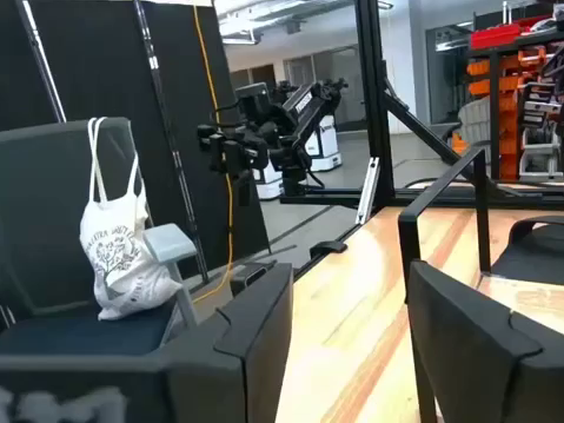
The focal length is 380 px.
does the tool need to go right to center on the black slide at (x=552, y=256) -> yes
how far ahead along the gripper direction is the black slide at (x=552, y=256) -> The black slide at (x=552, y=256): 31.2 centimetres.
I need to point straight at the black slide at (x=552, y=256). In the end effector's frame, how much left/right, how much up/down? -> Move the gripper 28.0 centimetres right and 15.3 centimetres down.
